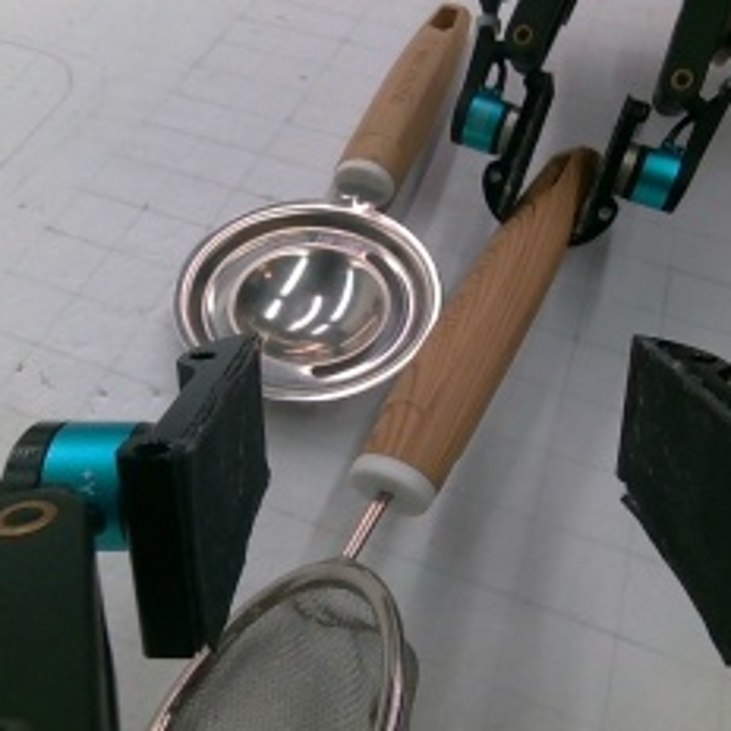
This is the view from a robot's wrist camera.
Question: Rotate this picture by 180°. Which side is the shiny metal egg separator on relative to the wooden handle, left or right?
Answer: Right.

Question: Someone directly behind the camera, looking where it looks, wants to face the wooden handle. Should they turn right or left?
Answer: Right.

